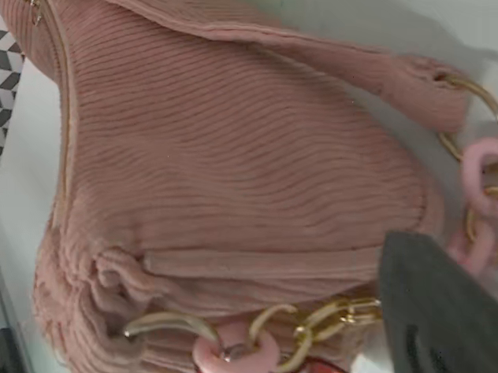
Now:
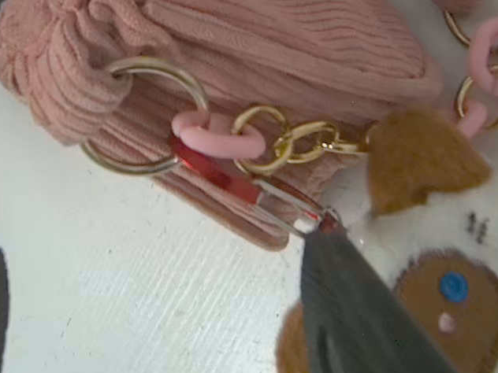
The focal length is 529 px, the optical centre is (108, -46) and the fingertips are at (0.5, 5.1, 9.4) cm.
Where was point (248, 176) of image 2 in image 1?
out of view
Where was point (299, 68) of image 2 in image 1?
[295, 271]
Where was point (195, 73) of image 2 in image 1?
[200, 309]
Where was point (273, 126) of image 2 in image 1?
[286, 325]
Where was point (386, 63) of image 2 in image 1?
[379, 228]
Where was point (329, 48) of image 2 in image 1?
[321, 235]
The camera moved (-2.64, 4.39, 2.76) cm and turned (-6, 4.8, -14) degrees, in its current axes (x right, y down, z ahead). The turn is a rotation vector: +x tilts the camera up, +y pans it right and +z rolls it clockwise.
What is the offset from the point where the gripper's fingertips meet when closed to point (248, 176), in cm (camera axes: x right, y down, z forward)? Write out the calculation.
In image 1: out of view, so can't triangulate
Estimated depth ~ 13.9 cm
Right of the camera ~ 3.6 cm
Down from the camera ~ 5.4 cm
Offset = (right, down, depth) - fingertips = (3.6, 5.4, 13.9) - (0.5, 5.1, 9.4) = (3.1, 0.3, 4.5) cm
Between the fingers? no
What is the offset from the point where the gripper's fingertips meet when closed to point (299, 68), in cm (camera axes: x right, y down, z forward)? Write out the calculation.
In image 1: (295, 271)
Lens distortion: small, but non-square pixels can throw off triangulation
Estimated depth ~ 13.9 cm
Right of the camera ~ 5.0 cm
Down from the camera ~ 2.8 cm
Offset = (right, down, depth) - fingertips = (5.0, 2.8, 13.9) - (0.5, 5.1, 9.4) = (4.5, -2.3, 4.5) cm
Between the fingers? no
